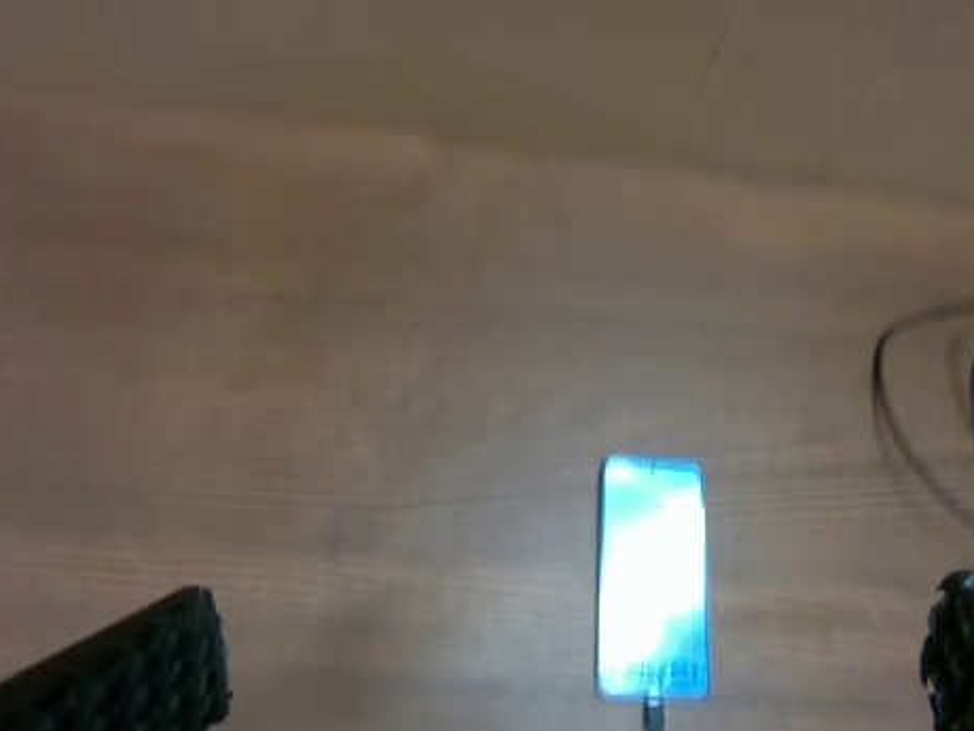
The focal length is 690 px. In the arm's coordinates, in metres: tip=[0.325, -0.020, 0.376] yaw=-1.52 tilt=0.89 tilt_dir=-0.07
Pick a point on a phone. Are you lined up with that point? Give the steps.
Phone: at (651, 575)
Spot straight below the gripper: (462, 676)
Error right in the picture ≈ 0.126 m
Error up in the picture ≈ 0.067 m
Picture right, in the arm's axes = (cos(yaw), sin(yaw)) = (cos(-1.52), sin(-1.52)) = (0.051, -0.999)
Picture up, in the arm's axes = (-sin(yaw), cos(yaw)) = (0.999, 0.051)
Move = error right × picture right + error up × picture up = 0.126 × (0.051, -0.999) + 0.067 × (0.999, 0.051) = (0.073, -0.122) m
Target = tip + move = (0.325, -0.020) + (0.073, -0.122) = (0.398, -0.142) m
Distance to move = √(0.073² + (-0.122)²) = 0.142 m
Lined up (within 0.02 m)? 0.142 ≥ 0.02, so no
